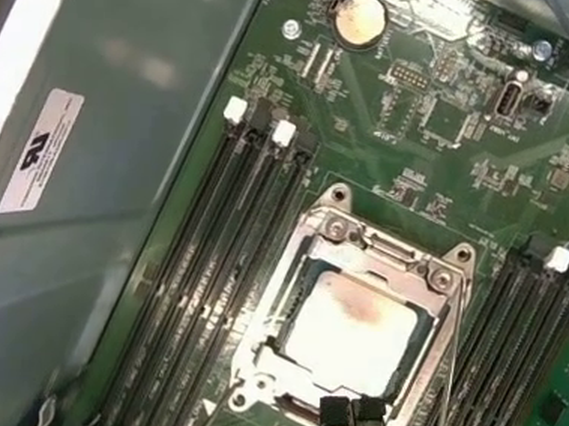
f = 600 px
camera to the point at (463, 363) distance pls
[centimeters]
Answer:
Somewhere near 23.6 centimeters.
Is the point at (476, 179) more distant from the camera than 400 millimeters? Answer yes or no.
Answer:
No
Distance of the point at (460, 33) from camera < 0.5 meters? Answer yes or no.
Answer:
Yes
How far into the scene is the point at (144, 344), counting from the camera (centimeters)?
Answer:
The depth is 25.0 centimeters.
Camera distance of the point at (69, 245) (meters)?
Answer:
Its depth is about 0.181 meters.
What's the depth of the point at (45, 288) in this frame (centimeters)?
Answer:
Estimated at 18.1 centimeters.
